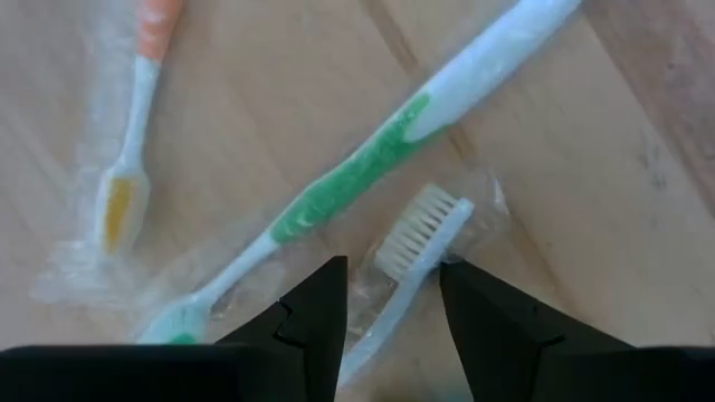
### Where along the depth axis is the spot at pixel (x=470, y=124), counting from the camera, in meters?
The depth is 0.099 meters.

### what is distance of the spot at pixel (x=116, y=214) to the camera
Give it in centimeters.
11.2 centimeters, roughly.

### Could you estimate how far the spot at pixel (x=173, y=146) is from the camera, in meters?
It's about 0.113 meters away.

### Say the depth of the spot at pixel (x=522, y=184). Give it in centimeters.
The spot at pixel (x=522, y=184) sits about 9.9 centimeters away.

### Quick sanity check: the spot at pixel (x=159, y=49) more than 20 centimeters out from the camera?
no

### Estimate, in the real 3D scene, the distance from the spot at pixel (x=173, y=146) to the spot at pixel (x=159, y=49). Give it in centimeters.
Close to 2.9 centimeters.

